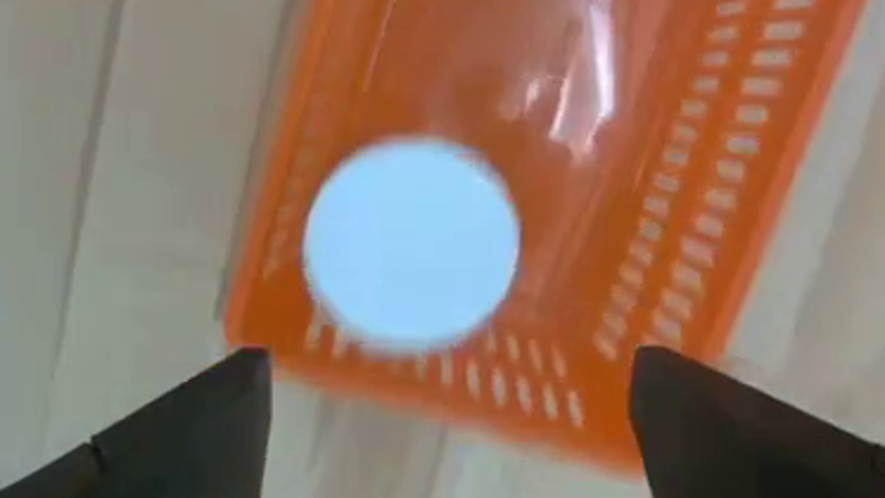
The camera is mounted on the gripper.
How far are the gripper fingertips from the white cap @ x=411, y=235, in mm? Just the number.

57

